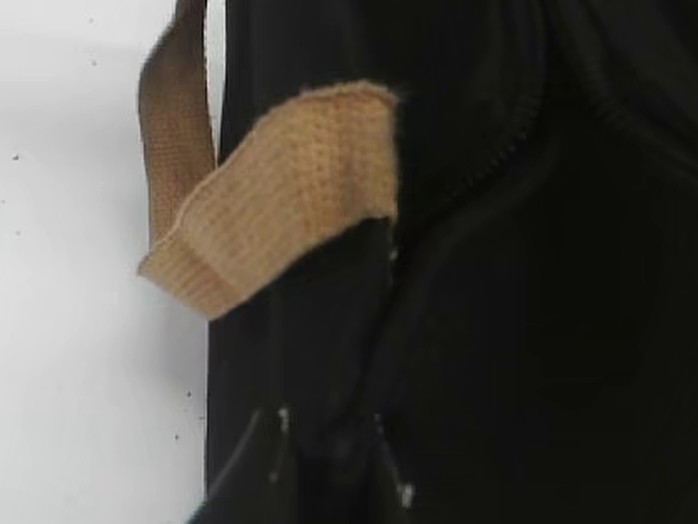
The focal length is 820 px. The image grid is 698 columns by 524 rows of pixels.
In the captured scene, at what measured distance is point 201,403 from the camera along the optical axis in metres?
0.304

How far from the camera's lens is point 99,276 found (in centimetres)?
33.1

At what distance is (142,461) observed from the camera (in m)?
0.294

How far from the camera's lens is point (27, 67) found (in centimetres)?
38.8

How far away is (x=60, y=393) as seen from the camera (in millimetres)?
308

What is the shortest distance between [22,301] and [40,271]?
1.5cm

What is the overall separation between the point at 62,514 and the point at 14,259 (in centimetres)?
11.0

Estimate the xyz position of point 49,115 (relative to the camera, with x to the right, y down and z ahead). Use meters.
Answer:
(-0.138, -0.067, 0.373)

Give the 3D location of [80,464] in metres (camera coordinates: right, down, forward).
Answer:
(-0.097, 0.073, 0.295)

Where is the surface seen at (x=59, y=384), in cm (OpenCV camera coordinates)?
(-11.0, 4.7, 31.0)

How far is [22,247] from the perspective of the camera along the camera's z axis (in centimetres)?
34.0

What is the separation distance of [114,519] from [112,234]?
117mm

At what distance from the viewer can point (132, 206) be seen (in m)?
0.347

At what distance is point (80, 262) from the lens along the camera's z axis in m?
0.335

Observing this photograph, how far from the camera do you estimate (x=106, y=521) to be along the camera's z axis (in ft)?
0.935
